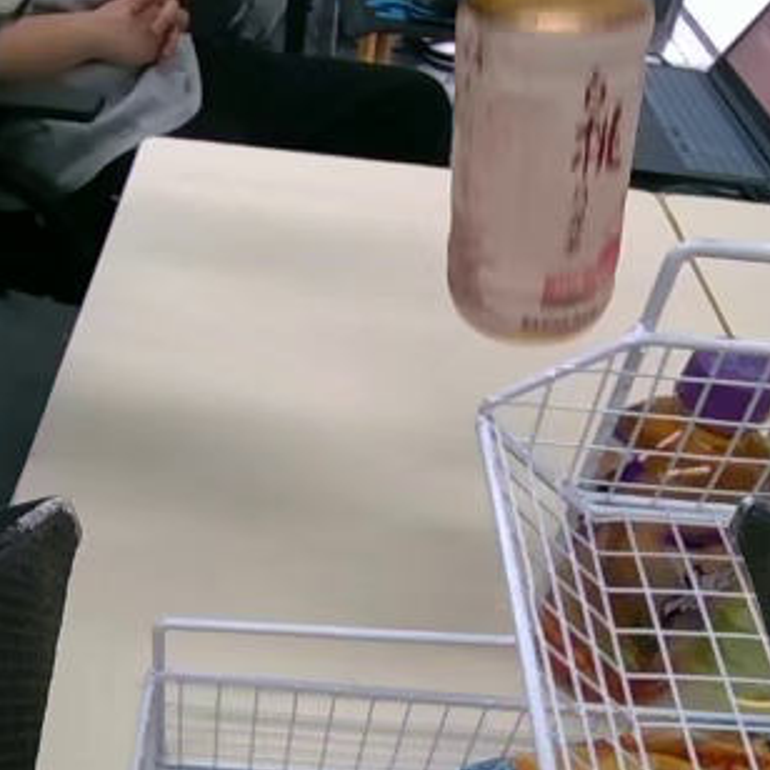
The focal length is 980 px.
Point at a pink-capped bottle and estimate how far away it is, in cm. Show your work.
Pixel: (553, 38)
Opposite edges: (455, 144), (630, 151)
Size in the image = sqrt((630 - 455)^2 + (151 - 144)^2) = 175 px
True size ≈ 5.5 cm
Distance from the camera = focal length * true size / size in the image = 980 * 5.5 / 175 = 30.8 cm
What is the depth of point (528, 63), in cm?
28.7
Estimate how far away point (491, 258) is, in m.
0.333
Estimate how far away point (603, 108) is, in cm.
29.7
